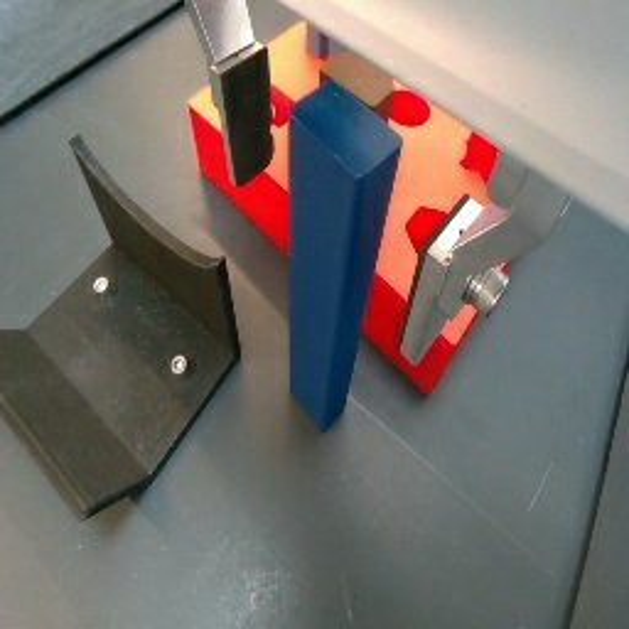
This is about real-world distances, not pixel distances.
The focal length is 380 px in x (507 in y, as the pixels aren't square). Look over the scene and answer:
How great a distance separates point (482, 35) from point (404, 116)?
26.1 cm

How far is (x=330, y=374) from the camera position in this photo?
0.615ft

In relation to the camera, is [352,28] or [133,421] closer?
[352,28]

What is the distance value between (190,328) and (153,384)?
0.035m

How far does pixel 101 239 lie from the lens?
28.8 centimetres

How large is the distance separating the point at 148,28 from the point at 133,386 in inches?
12.97

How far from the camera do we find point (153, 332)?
248mm

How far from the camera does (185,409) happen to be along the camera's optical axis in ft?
0.747

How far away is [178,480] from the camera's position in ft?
0.711

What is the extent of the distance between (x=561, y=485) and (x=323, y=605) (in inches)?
5.83

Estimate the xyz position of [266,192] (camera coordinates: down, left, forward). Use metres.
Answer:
(-0.063, 0.028, 0.265)

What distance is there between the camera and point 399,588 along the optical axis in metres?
0.198

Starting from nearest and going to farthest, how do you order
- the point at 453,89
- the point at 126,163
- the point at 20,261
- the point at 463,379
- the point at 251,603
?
the point at 453,89 → the point at 251,603 → the point at 463,379 → the point at 20,261 → the point at 126,163

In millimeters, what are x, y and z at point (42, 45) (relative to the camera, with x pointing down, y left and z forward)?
(-189, 247, 355)

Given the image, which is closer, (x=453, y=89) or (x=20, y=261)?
(x=453, y=89)

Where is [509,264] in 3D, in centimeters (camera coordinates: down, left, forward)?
(-2.9, -15.4, 29.0)

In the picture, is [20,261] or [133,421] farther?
[20,261]

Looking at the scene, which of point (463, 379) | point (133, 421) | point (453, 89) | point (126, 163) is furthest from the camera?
point (126, 163)

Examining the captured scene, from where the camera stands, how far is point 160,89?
1.210ft

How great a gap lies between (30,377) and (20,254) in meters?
0.103

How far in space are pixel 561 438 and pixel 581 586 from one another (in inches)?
2.54

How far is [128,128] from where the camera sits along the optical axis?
343 mm

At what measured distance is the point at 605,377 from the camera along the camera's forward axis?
0.253 m
